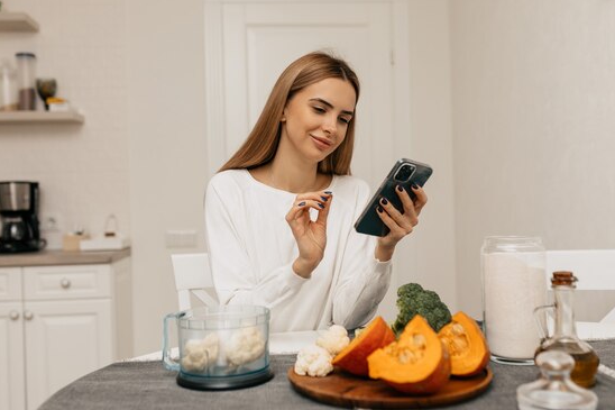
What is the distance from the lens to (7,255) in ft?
9.88

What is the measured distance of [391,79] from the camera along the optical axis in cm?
348

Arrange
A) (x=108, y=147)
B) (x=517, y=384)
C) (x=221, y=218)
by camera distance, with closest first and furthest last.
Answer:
(x=517, y=384)
(x=221, y=218)
(x=108, y=147)

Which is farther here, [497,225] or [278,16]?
[278,16]

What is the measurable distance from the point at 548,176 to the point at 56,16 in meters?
2.65

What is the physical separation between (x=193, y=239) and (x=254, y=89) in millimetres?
859

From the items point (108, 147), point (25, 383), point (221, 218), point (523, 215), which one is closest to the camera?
point (221, 218)

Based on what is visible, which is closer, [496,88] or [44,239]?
[496,88]

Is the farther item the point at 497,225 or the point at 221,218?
the point at 497,225

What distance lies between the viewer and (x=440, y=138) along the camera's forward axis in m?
3.49

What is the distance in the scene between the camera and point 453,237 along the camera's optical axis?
3.50 meters

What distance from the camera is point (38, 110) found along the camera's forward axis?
3358 millimetres

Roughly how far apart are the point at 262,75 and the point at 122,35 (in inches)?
30.6

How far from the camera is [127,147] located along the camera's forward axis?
11.3 ft

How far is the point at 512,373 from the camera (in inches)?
36.0

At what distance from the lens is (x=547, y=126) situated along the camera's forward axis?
2.20 meters

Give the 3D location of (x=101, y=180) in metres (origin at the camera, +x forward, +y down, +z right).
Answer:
(3.46, -0.13, -1.10)

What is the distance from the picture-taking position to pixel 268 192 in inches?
70.7

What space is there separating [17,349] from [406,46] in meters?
2.45

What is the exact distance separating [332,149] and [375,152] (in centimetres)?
176

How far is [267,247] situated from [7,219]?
2.01 meters

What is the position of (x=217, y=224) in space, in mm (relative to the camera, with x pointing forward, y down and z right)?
(1692, 50, -237)

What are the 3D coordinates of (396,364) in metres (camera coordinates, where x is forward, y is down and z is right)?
(0.79, 0.19, 0.11)
